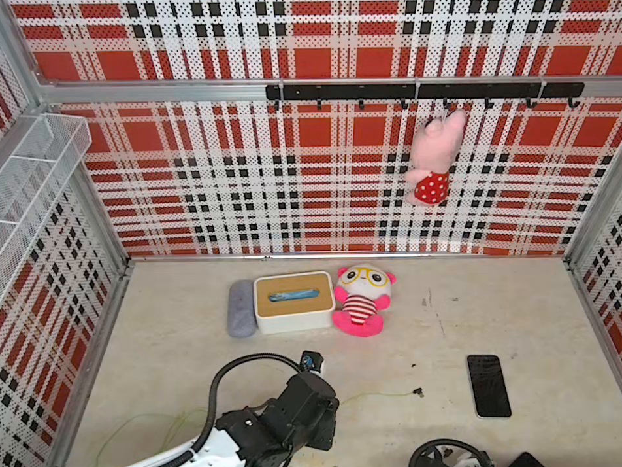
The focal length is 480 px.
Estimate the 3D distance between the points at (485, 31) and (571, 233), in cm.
58.8
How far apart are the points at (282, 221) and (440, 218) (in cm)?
40.0
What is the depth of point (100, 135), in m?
1.001
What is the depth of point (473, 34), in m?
0.853
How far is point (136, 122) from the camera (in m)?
0.977
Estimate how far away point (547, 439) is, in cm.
92.5
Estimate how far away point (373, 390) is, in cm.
99.0
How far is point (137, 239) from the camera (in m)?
1.225
